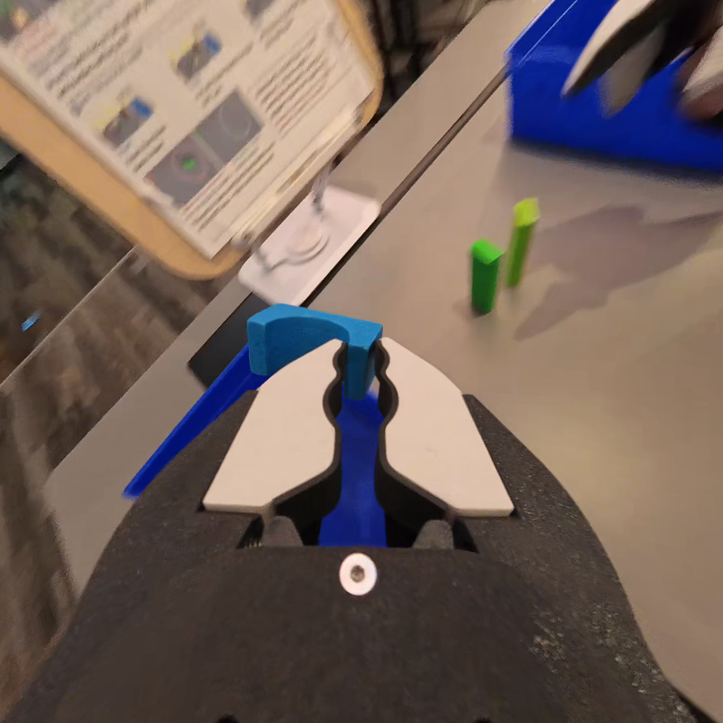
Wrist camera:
please estimate depth for the blue arch block at (305,336)
Reply in plain English.
=> The blue arch block at (305,336) appears at a camera distance of 0.157 meters.
From the camera's point of view, is the instruction board at (188,98) more than 0.53 meters away? Write 1 for yes and 0 for no.
=> 0
Is pixel (581,252) at a shallower depth than pixel (663,525)? Write 1 for yes and 0 for no.
=> 0
What's the camera's distance to pixel (708,396)? Reply in plain English.
=> The distance from the camera to pixel (708,396) is 0.261 meters.
Report the depth value at pixel (415,214). Reply in plain English.
=> The range from the camera to pixel (415,214) is 0.458 meters.
Camera-to-pixel (547,385) range? Reply in plain English.
=> Pixel (547,385) appears at a camera distance of 0.306 meters.
Tell me: pixel (555,183) or pixel (89,385), which is nearer the camera? Reply in plain English.
=> Comparing how far pixel (555,183) and pixel (89,385) are from the camera, the nearer is pixel (555,183).
dist the blue arch block at (305,336) to the instruction board at (188,98)? Reply in plain English.
=> From the blue arch block at (305,336) to the instruction board at (188,98) it is 0.291 meters.
